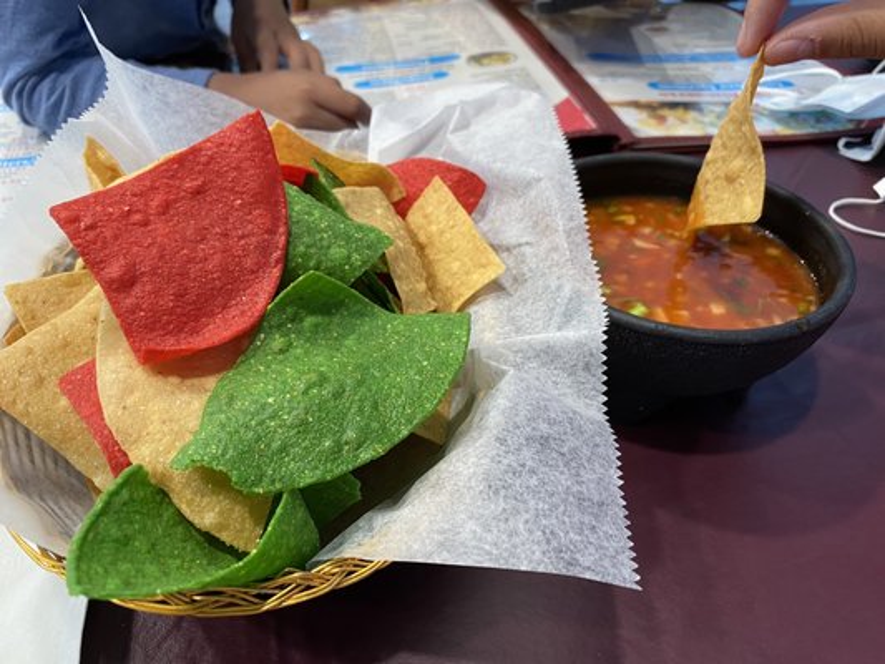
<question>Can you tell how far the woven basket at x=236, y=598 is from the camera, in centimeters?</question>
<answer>Approximately 26.2 cm.</answer>
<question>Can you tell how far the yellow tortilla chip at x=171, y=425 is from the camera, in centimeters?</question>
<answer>Approximately 29.2 cm.</answer>
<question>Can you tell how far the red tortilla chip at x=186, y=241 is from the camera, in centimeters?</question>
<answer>Approximately 30.9 cm.</answer>
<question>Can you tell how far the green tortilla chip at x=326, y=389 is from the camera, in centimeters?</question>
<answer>Approximately 28.7 cm.</answer>
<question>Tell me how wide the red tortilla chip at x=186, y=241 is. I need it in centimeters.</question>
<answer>7.7 cm wide.</answer>
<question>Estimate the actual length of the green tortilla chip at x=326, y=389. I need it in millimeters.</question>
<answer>Around 100 mm long.</answer>
